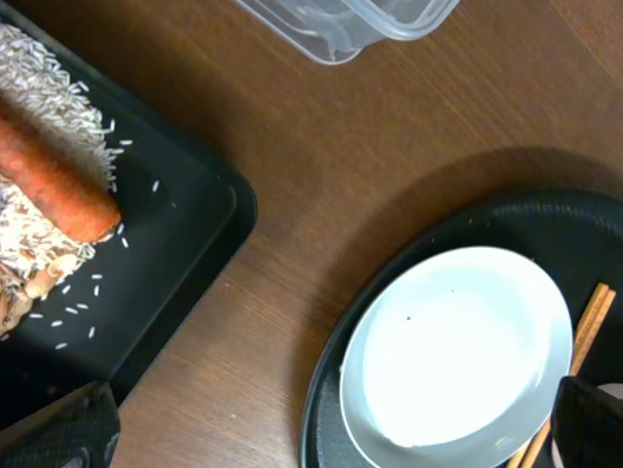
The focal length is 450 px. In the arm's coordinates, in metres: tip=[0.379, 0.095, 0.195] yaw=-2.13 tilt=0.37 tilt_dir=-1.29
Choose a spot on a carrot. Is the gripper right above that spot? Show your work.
Carrot: pixel (75, 202)
Spot straight below the gripper: (258, 238)
Error right in the image ≈ -0.094 m
Error up in the image ≈ 0.028 m
Image right, in the arm's axes = (cos(yaw), sin(yaw)) = (cos(-2.13), sin(-2.13)) = (-0.531, -0.848)
Image up, in the arm's axes = (-sin(yaw), cos(yaw)) = (0.848, -0.531)
Move = error right × image right + error up × image up = -0.094 × (-0.531, -0.848) + 0.028 × (0.848, -0.531) = (0.074, 0.065) m
Target = tip + move = (0.379, 0.095) + (0.074, 0.065) = (0.453, 0.160) m
Distance to move = √(0.074² + 0.065²) = 0.098 m
Lined up (within 0.02 m)? 0.098 ≥ 0.02, so no
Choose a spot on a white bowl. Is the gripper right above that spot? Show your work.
White bowl: pixel (458, 355)
Spot straight below the gripper: (258, 238)
Error right in the image ≈ 0.150 m
Error up in the image ≈ -0.094 m
Image right, in the arm's axes = (cos(yaw), sin(yaw)) = (cos(-2.13), sin(-2.13)) = (-0.531, -0.848)
Image up, in the arm's axes = (-sin(yaw), cos(yaw)) = (0.848, -0.531)
Move = error right × image right + error up × image up = 0.150 × (-0.531, -0.848) + (-0.094) × (0.848, -0.531) = (-0.159, -0.077) m
Target = tip + move = (0.379, 0.095) + (-0.159, -0.077) = (0.220, 0.018) m
Distance to move = √((-0.159)² + (-0.077)²) = 0.177 m
Lined up (within 0.02 m)? 0.177 ≥ 0.02, so no
